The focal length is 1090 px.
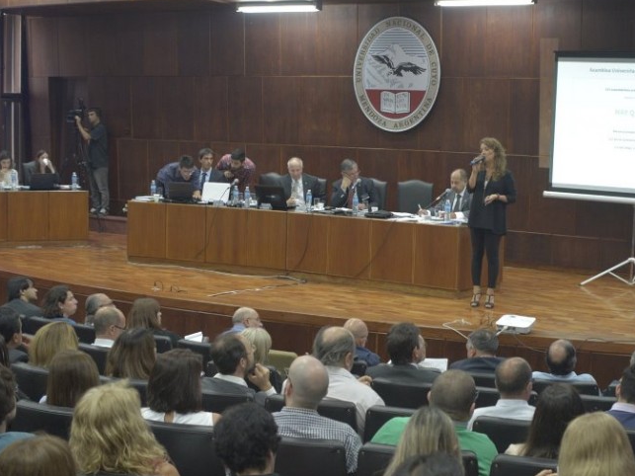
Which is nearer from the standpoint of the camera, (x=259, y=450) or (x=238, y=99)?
(x=259, y=450)

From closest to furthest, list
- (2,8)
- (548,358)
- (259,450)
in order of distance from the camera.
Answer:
(259,450)
(548,358)
(2,8)

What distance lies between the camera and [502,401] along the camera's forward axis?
180 inches

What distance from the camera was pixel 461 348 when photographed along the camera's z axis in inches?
324

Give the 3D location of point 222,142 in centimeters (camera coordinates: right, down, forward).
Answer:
(-121, -122, 1411)

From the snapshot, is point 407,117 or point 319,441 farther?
point 407,117

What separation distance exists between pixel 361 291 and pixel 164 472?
6.58m

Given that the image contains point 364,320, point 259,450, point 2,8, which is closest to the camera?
point 259,450

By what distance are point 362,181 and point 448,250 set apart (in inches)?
70.3

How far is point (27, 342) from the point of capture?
6807 mm

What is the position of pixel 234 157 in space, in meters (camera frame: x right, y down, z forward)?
(-0.89, -0.86, 11.82)

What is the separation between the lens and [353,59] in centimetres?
1287

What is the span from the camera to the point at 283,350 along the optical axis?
888 centimetres

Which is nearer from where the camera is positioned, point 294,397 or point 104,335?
point 294,397

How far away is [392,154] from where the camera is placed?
12609 millimetres

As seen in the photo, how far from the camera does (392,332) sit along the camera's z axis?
5.63 m

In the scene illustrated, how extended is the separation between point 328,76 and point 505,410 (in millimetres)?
9013

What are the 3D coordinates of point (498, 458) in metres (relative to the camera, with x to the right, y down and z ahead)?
(0.59, 0.72, 3.54)

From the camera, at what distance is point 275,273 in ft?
34.9

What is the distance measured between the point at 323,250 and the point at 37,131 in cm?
717

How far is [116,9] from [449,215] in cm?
672

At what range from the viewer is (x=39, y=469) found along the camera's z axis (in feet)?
8.39

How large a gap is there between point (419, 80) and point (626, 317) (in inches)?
178
